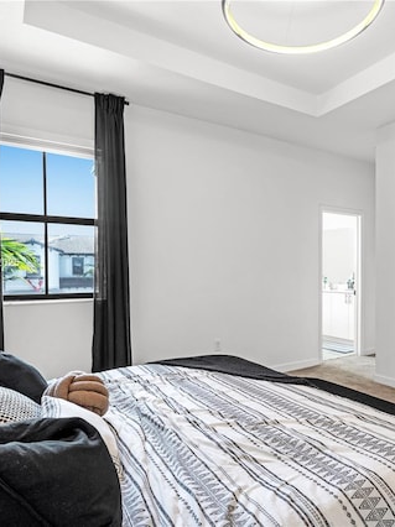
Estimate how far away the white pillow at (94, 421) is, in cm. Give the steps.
Edge pixels: (41, 403), (122, 468)
Physical span ≈ 37.1 cm
Span in the image = √((122 - 41)² + (468 - 403)²) = 104 px
Focal length ≈ 400 px
Distance = focal length × physical span / span in the image = 400 × 37.1 / 104 = 142.7 cm
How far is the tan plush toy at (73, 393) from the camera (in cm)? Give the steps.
Edge pixels: (48, 384), (108, 407)
Physical span ≈ 26.6 cm
Span in the image = √((108 - 48)² + (407 - 384)²) = 64 px
Distance = focal length × physical span / span in the image = 400 × 26.6 / 64 = 166.2 cm
